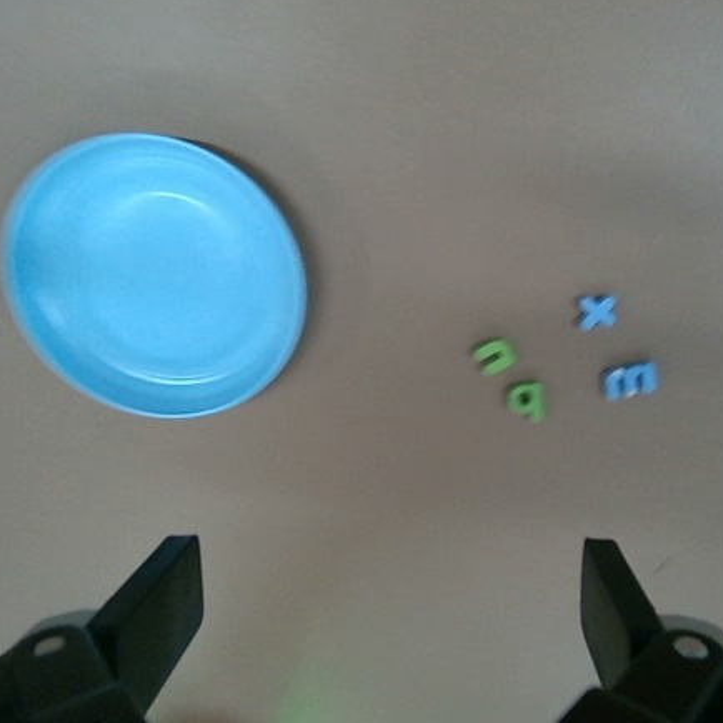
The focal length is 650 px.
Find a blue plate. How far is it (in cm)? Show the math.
Pixel: (154, 269)
Opposite edges: (11, 205), (293, 345)
Size in the image = sqrt((293 - 11)^2 + (345 - 205)^2) = 315 px
Physical size: about 20.1 cm
Depth = focal length * physical size / size in the image = 650 * 20.1 / 315 = 41.5 cm
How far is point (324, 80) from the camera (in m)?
0.417
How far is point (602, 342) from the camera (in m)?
0.483
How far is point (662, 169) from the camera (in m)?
0.441
